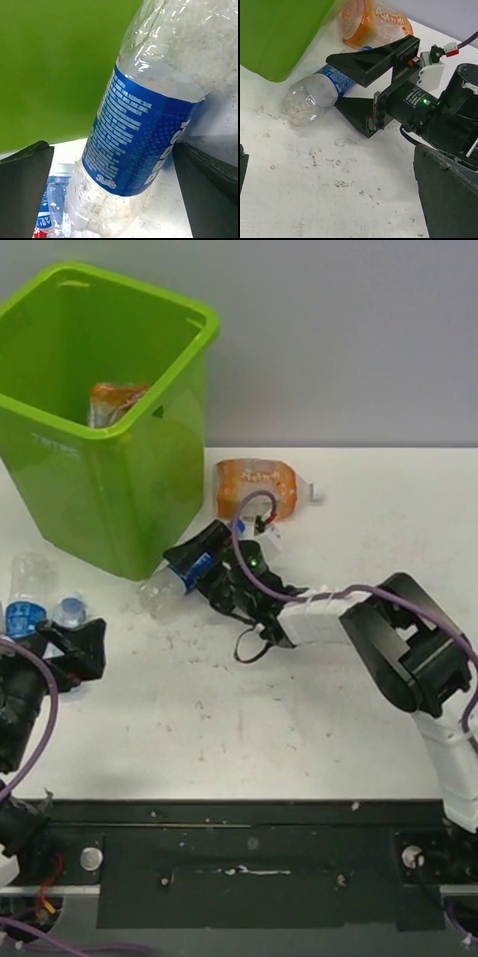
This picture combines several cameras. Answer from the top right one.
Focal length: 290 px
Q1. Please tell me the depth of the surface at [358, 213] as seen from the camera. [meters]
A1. 0.403 m.

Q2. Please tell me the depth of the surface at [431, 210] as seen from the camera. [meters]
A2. 0.122 m.

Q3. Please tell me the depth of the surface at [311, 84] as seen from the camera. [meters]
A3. 0.403 m.

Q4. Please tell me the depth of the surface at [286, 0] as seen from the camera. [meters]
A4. 0.317 m.

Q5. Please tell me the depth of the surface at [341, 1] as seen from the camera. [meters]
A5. 0.394 m.

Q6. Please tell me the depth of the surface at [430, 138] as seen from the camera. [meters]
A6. 0.374 m.

